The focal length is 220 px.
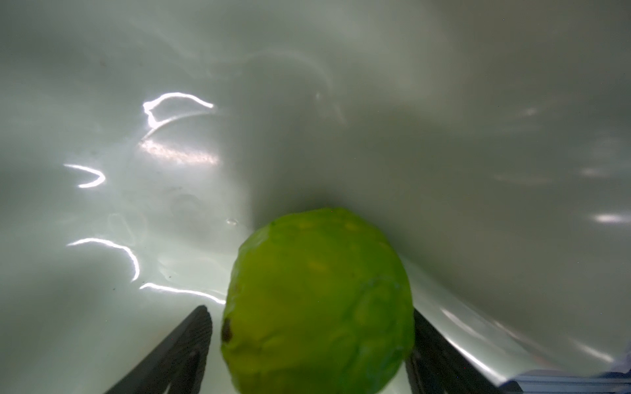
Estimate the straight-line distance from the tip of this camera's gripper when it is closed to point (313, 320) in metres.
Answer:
0.04

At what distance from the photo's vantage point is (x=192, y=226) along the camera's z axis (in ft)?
0.33

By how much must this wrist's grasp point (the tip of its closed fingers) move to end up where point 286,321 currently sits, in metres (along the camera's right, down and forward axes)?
(-0.007, -0.018, -0.036)

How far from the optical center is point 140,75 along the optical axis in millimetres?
63

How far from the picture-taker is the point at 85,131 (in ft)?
0.22

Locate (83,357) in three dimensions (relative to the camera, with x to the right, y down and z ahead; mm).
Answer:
(-99, 68, 98)

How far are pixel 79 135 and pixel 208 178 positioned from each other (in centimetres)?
3.9

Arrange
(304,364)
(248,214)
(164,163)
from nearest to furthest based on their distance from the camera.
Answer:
(304,364)
(164,163)
(248,214)

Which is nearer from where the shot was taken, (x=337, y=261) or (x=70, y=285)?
(x=337, y=261)

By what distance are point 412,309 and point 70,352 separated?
141mm

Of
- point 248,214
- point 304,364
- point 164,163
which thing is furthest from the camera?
point 248,214

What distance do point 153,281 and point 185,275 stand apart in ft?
0.05

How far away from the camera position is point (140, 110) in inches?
2.74

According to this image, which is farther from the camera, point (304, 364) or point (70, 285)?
point (70, 285)

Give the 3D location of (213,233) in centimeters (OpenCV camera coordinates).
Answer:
(-4.6, 1.8, 10.6)

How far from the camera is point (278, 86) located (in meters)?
0.06

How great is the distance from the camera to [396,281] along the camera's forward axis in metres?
0.07

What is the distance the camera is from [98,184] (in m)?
0.08

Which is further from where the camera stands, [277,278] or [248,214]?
[248,214]

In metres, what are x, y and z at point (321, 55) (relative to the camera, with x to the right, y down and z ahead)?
(0.003, -0.034, 0.058)

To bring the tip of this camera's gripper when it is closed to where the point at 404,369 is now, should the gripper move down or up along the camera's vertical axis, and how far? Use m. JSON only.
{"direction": "down", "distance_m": 0.026}

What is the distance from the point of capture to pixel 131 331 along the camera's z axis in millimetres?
112

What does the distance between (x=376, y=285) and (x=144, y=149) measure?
0.09 m

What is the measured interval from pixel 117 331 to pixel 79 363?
0.048 ft

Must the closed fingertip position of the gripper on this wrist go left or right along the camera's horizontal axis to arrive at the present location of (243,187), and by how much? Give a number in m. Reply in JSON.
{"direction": "left", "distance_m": 0.028}

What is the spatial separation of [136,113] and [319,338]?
0.08m

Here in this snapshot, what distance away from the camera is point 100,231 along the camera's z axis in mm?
95
